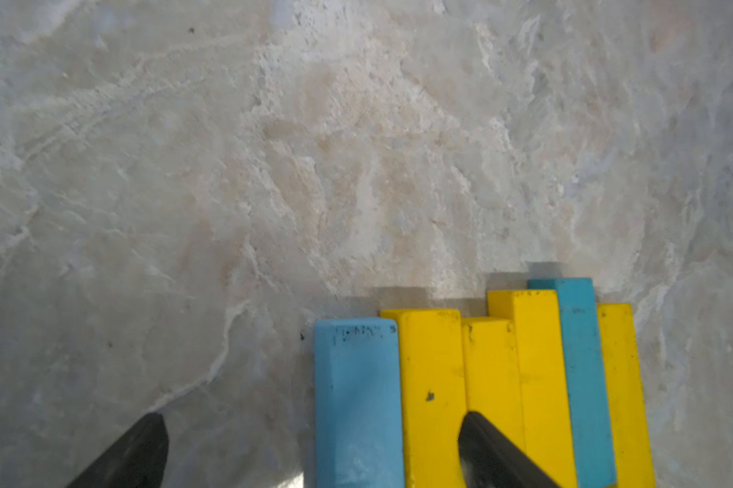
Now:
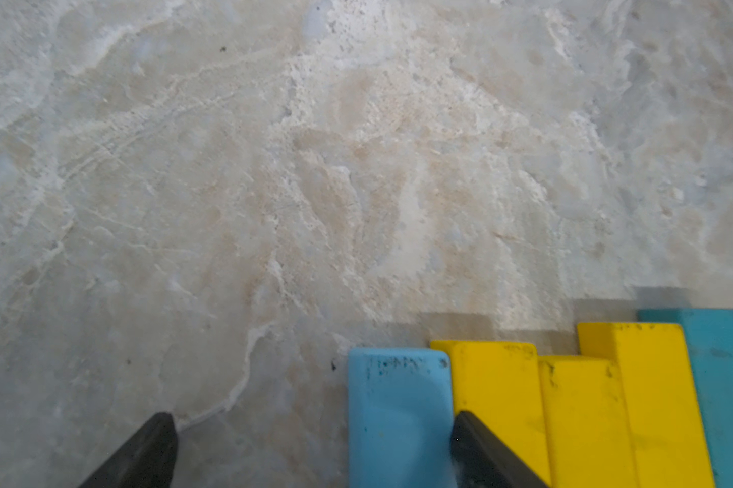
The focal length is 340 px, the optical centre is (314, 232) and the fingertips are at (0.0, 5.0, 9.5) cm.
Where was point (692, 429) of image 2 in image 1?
[557, 366]
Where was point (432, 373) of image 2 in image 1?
[384, 337]
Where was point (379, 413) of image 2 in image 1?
[342, 372]
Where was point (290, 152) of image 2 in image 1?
[261, 141]
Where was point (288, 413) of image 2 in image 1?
[263, 379]
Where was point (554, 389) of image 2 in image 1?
[471, 344]
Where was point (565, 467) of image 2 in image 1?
[476, 400]
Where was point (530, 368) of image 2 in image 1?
[456, 329]
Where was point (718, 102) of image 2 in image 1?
[590, 116]
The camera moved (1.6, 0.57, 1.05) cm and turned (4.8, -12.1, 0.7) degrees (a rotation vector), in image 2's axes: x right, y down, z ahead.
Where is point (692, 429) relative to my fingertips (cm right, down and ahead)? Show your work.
Same point in image 1: (557, 366)
Lens distortion: small, but non-square pixels can throw off triangulation
Depth ≈ 11.2 cm
Right of the camera ≈ 12.5 cm
Down from the camera ≈ 6.1 cm
From the fingertips = (right, down, depth) − fingertips = (12.5, 6.1, 11.2) − (0.0, 5.0, 9.5) = (12.5, 1.1, 1.7) cm
Between the fingers? no
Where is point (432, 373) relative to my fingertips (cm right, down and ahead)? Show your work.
Same point in image 1: (384, 337)
Lens distortion: small
With the camera's turn undone = (384, 337) rotated by (-4.8, 12.1, -0.7) degrees = (469, 377)
Disparity in x = 469 − 432 = 37 px
Pixels from centre = 469 − 314 = 155 px
Depth = (focal length × move right − pixels from centre × move ahead) / disparity = (340 × 1.6 − 155 × 1.05) / 37 = (544 − 162.75) / 37 = 381.25 / 37 = 10.3 cm
Right of the camera ≈ 3.6 cm
Down from the camera ≈ 4.0 cm
From the fingertips = (right, down, depth) − fingertips = (3.6, 4.0, 10.3) − (0.0, 5.0, 9.5) = (3.6, -1.0, 0.8) cm
Between the fingers? maybe
